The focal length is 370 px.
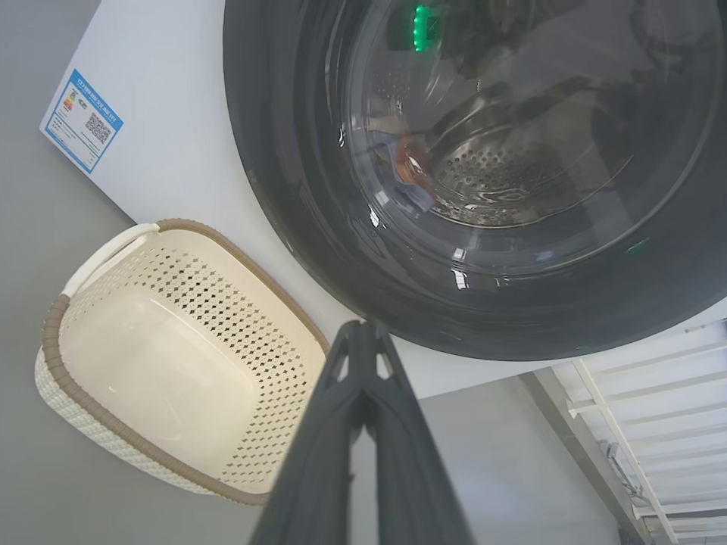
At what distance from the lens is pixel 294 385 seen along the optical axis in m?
0.504

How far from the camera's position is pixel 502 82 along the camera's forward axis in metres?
0.305

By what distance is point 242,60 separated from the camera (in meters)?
0.288

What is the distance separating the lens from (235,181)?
0.395 m

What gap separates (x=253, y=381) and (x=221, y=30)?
432mm

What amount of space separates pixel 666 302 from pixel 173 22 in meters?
0.503

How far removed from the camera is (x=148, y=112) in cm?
37.0

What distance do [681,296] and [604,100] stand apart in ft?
0.604

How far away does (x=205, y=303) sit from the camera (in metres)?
0.485

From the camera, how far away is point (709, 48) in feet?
0.749

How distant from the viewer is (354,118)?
0.341 meters

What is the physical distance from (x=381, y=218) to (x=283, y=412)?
0.938ft

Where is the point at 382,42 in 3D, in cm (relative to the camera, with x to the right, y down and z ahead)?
(1.6, -19.5, 30.3)

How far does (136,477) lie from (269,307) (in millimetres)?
222

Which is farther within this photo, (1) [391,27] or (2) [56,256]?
(2) [56,256]

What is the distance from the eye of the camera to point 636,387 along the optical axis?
139.5cm

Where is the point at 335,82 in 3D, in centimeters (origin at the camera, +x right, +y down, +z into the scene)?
(-2.3, -16.2, 30.8)

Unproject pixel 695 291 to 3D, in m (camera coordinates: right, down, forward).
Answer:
(0.289, 0.016, 0.302)

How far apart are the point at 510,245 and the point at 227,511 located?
437 mm

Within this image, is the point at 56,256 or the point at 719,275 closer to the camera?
the point at 719,275

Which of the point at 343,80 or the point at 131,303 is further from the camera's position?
the point at 131,303
